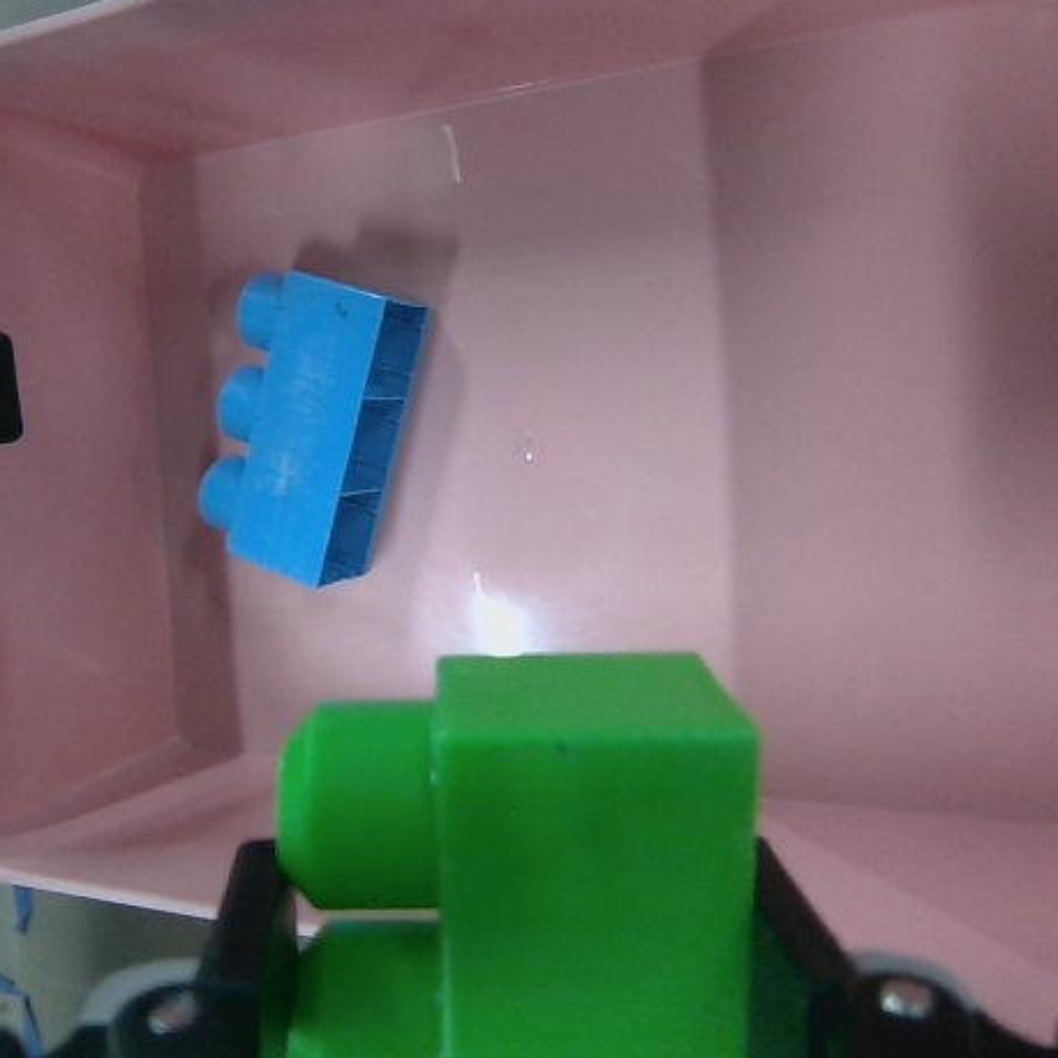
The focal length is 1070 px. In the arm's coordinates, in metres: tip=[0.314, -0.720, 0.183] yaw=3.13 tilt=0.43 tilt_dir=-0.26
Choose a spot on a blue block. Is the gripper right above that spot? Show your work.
Blue block: at (317, 416)
Spot straight below the gripper: (502, 893)
Error right in the picture ~ -0.112 m
Error up in the picture ~ 0.087 m
Picture right, in the arm's axes = (cos(yaw), sin(yaw)) = (cos(3.13), sin(3.13)) = (-1.000, 0.012)
Picture up, in the arm's axes = (-sin(yaw), cos(yaw)) = (-0.012, -1.000)
Move = error right * picture right + error up * picture up = -0.112 * (-1.000, 0.012) + 0.087 * (-0.012, -1.000) = (0.111, -0.088) m
Goal = tip + move = (0.314, -0.720) + (0.111, -0.088) = (0.425, -0.808) m
Distance to move = sqrt(0.111**2 + (-0.088)**2) = 0.142 m
Lined up (within 0.02 m)? 0.142 >= 0.02, so no
